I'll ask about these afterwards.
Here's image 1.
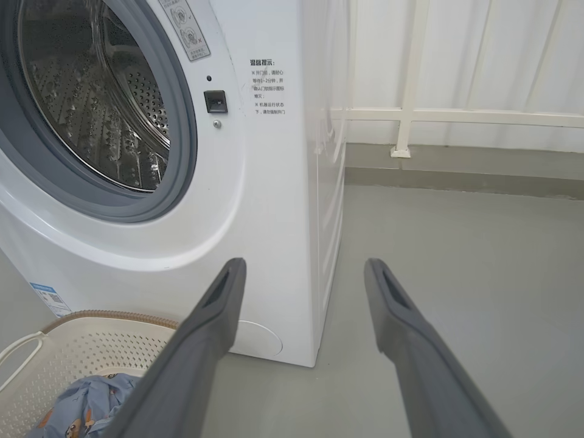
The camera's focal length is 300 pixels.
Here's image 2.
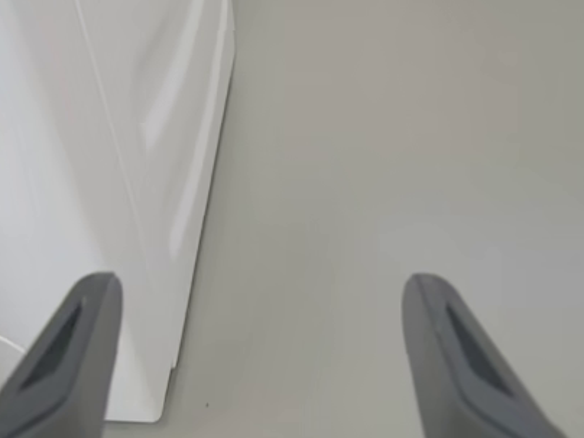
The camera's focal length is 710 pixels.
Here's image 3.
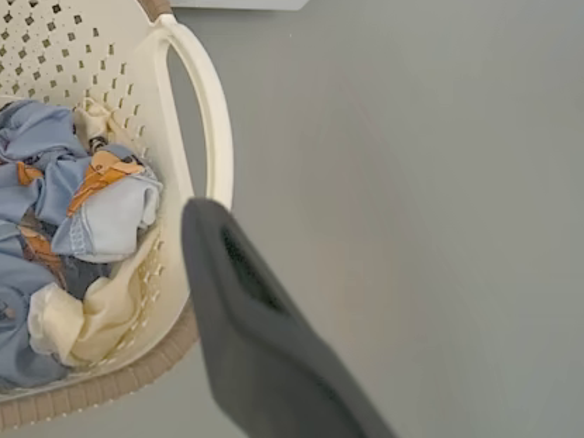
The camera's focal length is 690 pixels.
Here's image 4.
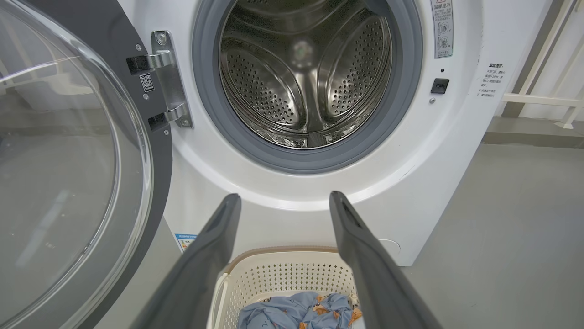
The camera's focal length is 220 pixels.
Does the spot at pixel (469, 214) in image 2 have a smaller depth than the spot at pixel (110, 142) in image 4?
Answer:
no
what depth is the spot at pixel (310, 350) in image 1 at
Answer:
18.7 inches
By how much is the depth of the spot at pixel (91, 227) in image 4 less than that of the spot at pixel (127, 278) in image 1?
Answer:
9.9 inches
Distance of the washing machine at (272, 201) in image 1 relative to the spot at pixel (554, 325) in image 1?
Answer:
24.0 inches
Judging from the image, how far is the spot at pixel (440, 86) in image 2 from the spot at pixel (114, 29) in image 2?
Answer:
16.5 inches
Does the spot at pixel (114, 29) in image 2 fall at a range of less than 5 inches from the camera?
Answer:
no
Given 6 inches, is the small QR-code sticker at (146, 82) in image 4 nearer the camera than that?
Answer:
no
